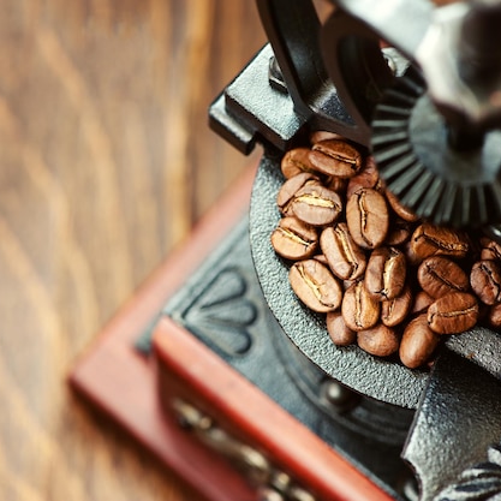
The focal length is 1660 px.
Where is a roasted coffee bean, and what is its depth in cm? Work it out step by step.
Position in the image: (368, 218)
Edge pixels: (364, 188), (371, 248)
Size in pixels = sqrt((371 - 364)^2 + (248 - 188)^2) = 60 px
True size: about 1.2 cm
Distance = focal length * true size / size in pixels = 1660 * 1.2 / 60 = 33.2 cm
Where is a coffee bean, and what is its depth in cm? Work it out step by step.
Position in the image: (436, 243)
Edge pixels: (409, 244), (467, 242)
Size in pixels = sqrt((467 - 409)^2 + (244 - 242)^2) = 58 px
True size: about 1.1 cm
Distance = focal length * true size / size in pixels = 1660 * 1.1 / 58 = 31.5 cm
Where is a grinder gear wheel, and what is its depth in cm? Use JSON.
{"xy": [442, 162], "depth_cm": 28.4}
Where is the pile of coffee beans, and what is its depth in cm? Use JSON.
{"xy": [389, 262], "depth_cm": 31.6}
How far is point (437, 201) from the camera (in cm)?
28.5
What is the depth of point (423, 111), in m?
0.285
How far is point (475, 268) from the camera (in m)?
0.318
